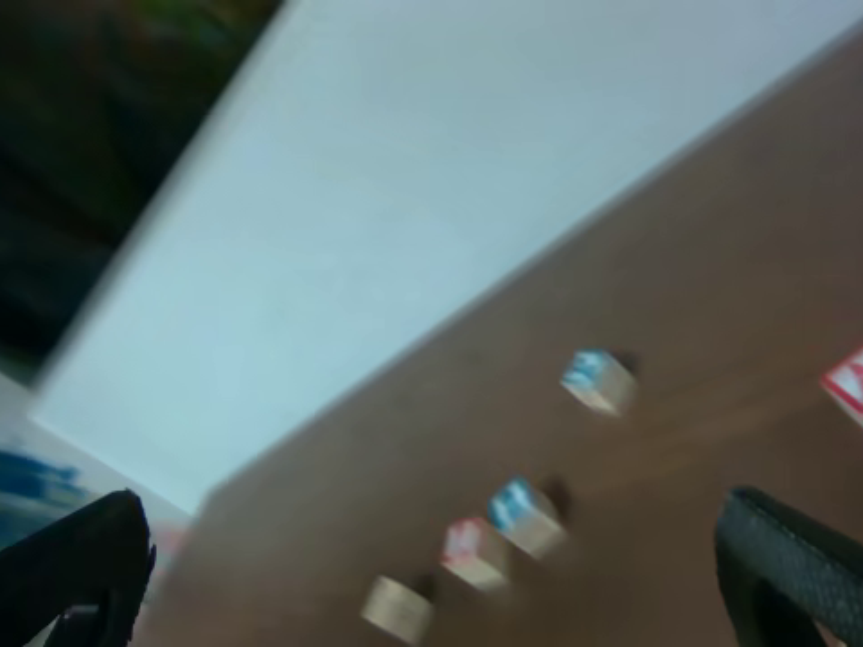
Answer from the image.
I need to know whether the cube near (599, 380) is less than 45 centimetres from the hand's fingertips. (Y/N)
Y
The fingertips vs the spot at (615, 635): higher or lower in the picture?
higher
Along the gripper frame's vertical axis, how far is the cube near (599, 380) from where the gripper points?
13.0 centimetres down
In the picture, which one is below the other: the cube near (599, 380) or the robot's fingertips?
the robot's fingertips
